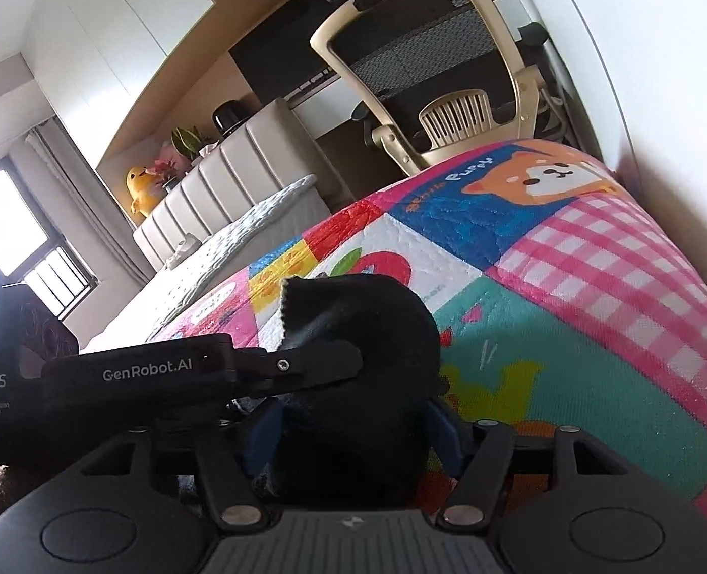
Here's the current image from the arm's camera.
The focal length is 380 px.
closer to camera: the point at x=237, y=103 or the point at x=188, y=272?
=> the point at x=188, y=272
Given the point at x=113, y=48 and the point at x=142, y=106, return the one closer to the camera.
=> the point at x=113, y=48
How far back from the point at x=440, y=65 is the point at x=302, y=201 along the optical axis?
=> approximately 0.47 m
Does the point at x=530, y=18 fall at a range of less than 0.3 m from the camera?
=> no
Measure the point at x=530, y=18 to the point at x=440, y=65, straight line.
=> approximately 0.34 m
